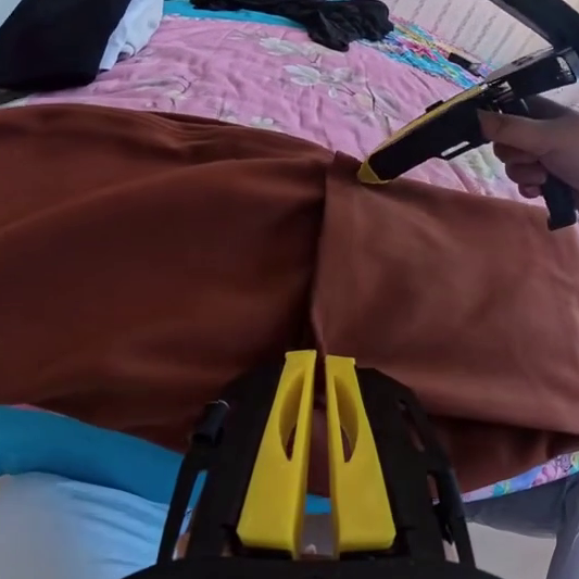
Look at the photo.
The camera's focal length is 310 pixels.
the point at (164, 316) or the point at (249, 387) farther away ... point at (164, 316)
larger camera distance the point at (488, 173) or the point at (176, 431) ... point at (488, 173)
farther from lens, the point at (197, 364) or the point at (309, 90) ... point at (309, 90)
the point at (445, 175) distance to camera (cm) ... 36.6
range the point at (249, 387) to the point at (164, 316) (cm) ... 8.6
